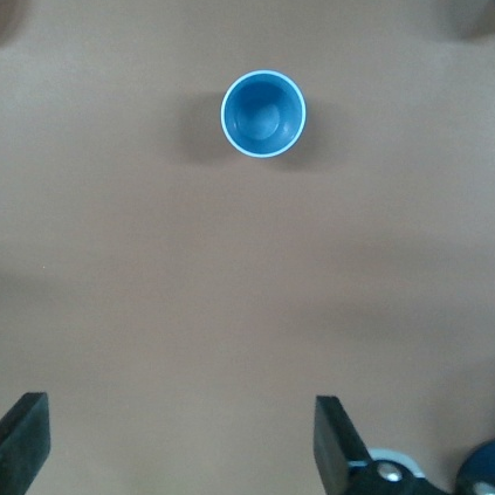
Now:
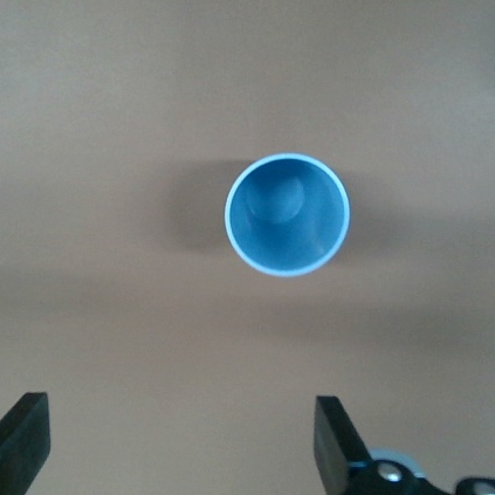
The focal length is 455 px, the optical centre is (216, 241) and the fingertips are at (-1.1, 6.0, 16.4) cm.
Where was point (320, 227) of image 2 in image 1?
[289, 131]
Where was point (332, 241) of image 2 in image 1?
[295, 133]
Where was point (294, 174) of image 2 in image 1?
[271, 101]
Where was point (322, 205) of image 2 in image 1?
[290, 116]
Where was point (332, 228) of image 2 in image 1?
[297, 122]
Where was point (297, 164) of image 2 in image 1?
[272, 85]
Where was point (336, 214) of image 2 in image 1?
[298, 113]
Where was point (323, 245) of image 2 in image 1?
[290, 138]
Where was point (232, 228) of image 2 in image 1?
[226, 125]
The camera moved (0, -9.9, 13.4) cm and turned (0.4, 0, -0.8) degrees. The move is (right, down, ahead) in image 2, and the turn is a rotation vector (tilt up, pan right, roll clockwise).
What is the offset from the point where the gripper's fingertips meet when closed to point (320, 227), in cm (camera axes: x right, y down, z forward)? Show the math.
Match in image 1: (289, 131)
Lens distortion: small
Corrected for the turn = (289, 131) rotated by (-0.4, 0, 0.8) degrees = (290, 135)
Disparity in y = 135 − 227 = -92 px
Pixels from centre = 135 − 241 = -106 px
Depth = (focal length × move down − pixels from centre × move ahead) / disparity = (455 × (-9.9) − (-106) × 13.4) / (-92) = (-4504.5 − (-1420.4)) / (-92) = -3084.1 / (-92) = 33.5 cm
Right of the camera = (x − centre x) × depth / focal length = (320 − 216) × 33.5 / 455 = 7.7 cm
Down from the camera = (y − centre y) × depth / focal length = (227 − 241) × 33.5 / 455 = -1.0 cm
Offset = (right, down, depth) − fingertips = (7.7, -1.0, 33.5) − (-1.1, 6.0, 16.4) = (8.8, -7.0, 17.1) cm
Between the fingers? no
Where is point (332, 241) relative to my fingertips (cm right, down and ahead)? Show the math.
Match in image 1: (295, 133)
Lens distortion: small
Corrected for the turn = (295, 133) rotated by (-0.4, 0, 0.8) degrees = (296, 137)
Disparity in y = 137 − 241 = -104 px
Pixels from centre = 137 − 241 = -104 px
Depth = (focal length × move down − pixels from centre × move ahead) / disparity = (455 × (-9.9) − (-104) × 13.4) / (-104) = (-4504.5 − (-1393.6)) / (-104) = -3110.9 / (-104) = 29.9 cm
Right of the camera = (x − centre x) × depth / focal length = (332 − 216) × 29.9 / 455 = 7.6 cm
Down from the camera = (y − centre y) × depth / focal length = (241 − 241) × 29.9 / 455 = 0.0 cm
Offset = (right, down, depth) − fingertips = (7.6, 0.0, 29.9) − (-1.1, 6.0, 16.4) = (8.7, -6.0, 13.5) cm
Between the fingers? no
